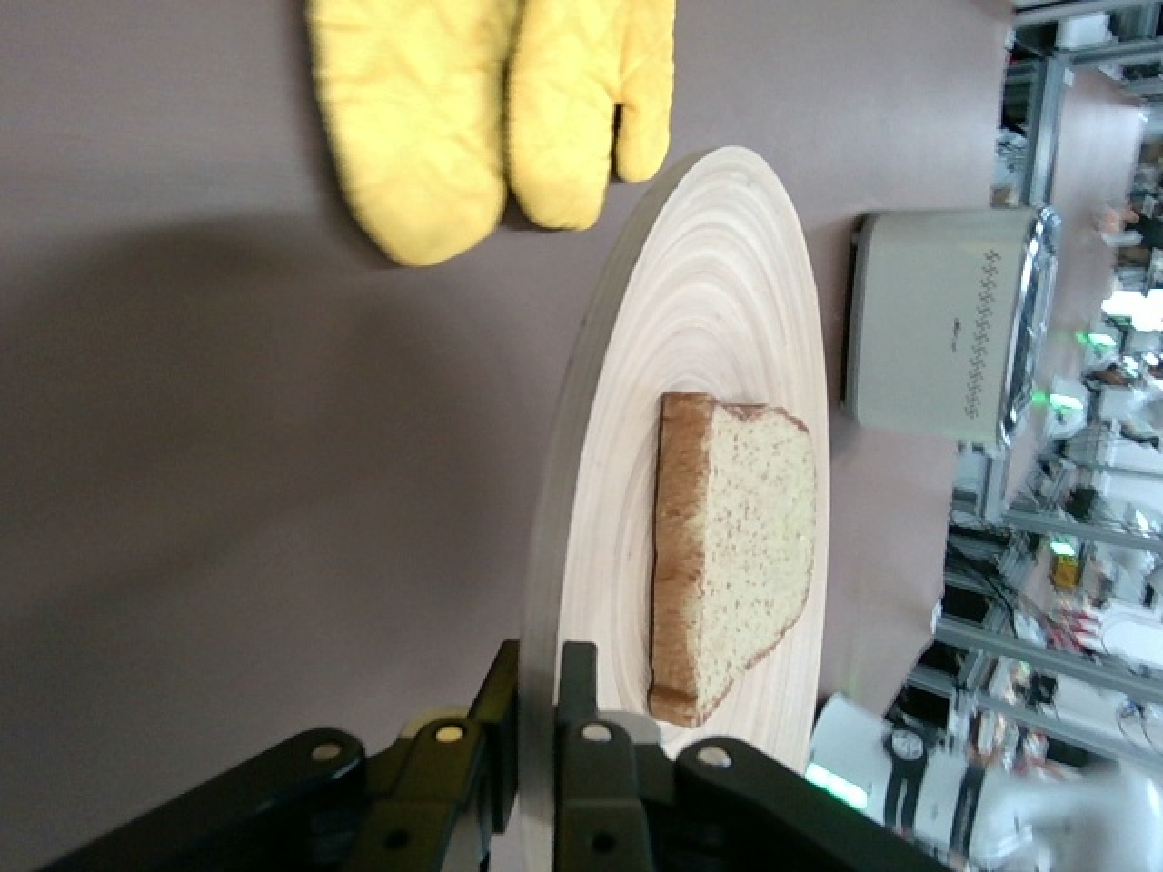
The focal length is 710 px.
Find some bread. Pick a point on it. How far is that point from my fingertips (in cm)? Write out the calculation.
Where the fingertips would meet: pixel (543, 710), depth: about 16.4 cm
Bread: pixel (736, 464), depth: about 26.1 cm
Forward = object depth - fingertip depth = 26.1 - 16.4 = 9.7 cm
Right of the fingertips: about 6.6 cm
Down from the fingertips: about -5.5 cm
Total distance = sqrt(forward^2 + right^2 + down^2) = sqrt(9.7^2 + 6.6^2 + (-5.5)^2) = 13.0 cm
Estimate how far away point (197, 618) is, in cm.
28.8
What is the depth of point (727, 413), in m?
0.249
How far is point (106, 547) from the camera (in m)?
0.258
